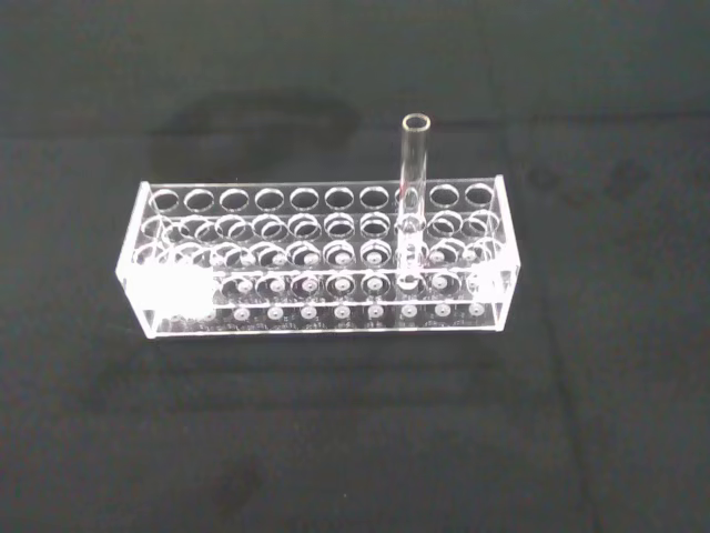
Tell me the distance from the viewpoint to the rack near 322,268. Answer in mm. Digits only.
452
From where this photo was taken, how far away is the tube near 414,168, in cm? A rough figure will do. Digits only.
41
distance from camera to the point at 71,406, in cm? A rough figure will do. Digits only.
44
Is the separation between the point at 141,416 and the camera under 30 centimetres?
no
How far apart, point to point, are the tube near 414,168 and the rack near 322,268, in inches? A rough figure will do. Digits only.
4
